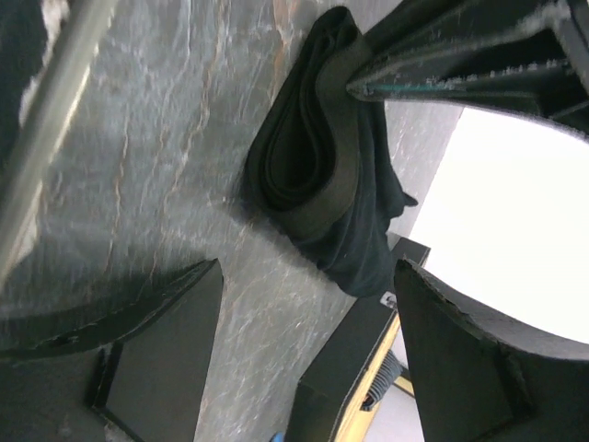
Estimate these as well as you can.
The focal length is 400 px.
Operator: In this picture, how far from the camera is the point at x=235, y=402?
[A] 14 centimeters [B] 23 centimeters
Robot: B
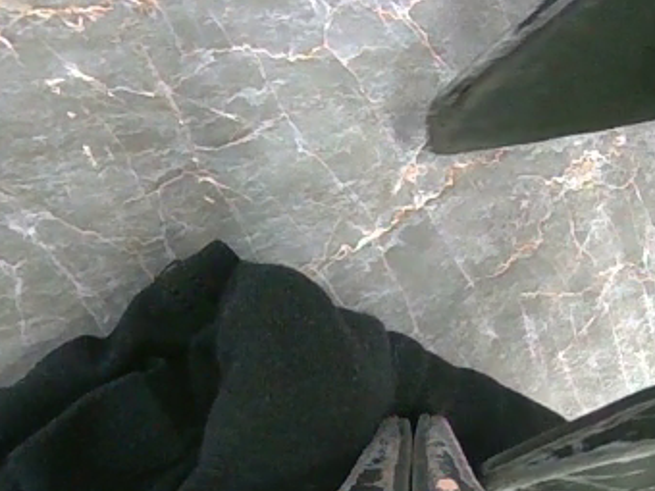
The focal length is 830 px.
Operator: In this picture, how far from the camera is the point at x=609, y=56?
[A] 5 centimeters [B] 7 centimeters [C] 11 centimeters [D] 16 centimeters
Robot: D
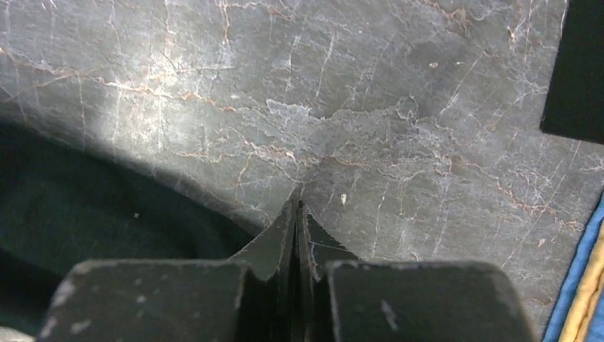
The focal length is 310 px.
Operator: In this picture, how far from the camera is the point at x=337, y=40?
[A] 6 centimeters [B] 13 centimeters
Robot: B
